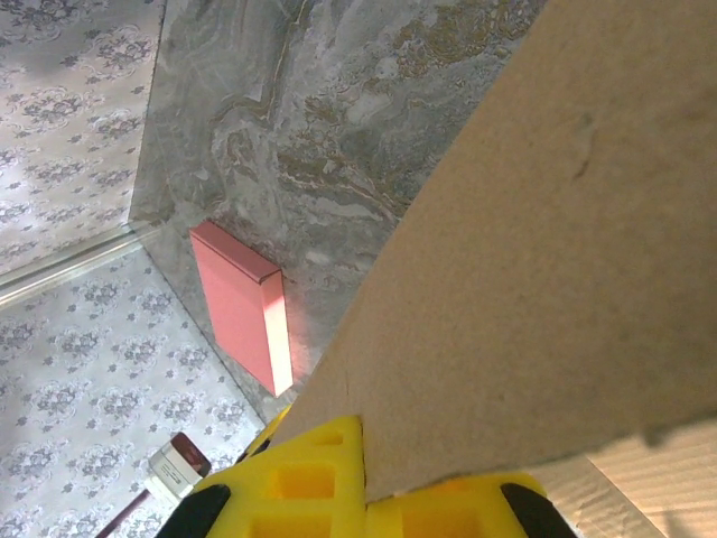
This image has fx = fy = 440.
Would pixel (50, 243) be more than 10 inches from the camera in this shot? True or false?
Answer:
True
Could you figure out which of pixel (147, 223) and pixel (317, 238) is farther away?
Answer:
pixel (147, 223)
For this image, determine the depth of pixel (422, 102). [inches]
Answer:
9.8
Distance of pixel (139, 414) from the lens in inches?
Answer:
27.3
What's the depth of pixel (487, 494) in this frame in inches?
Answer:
2.4
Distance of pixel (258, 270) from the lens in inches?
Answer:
17.6
